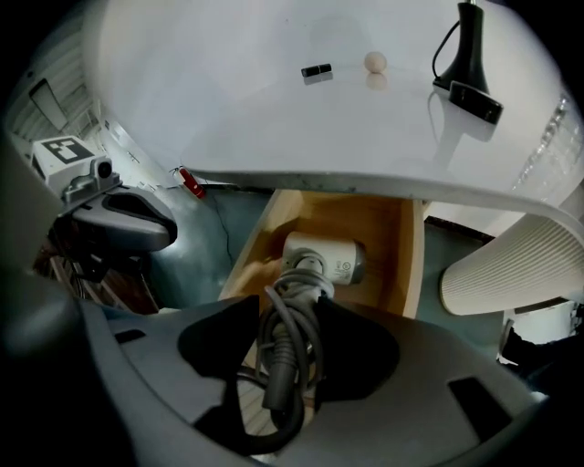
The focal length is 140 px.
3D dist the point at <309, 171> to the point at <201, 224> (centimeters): 166.6
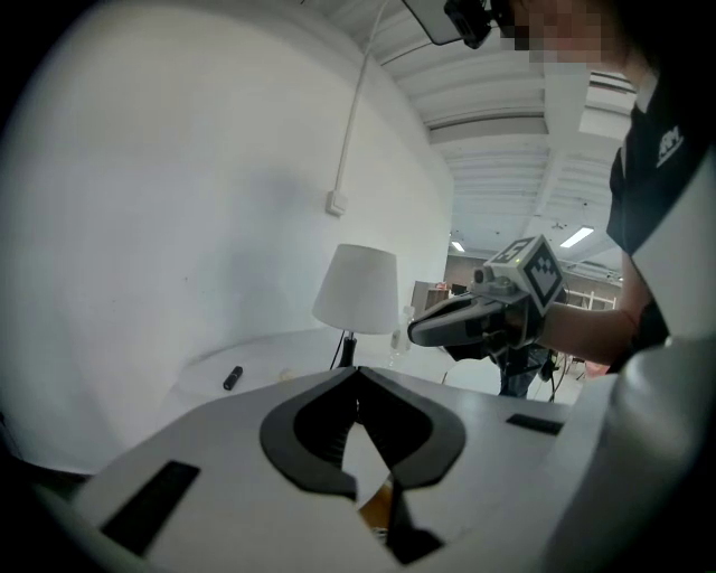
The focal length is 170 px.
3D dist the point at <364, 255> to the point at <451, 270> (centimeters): 528.4
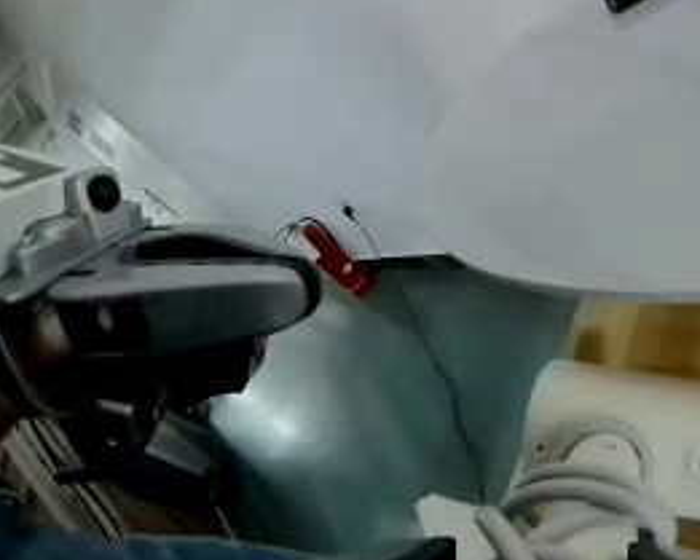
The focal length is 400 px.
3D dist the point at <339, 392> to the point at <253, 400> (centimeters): 79.9
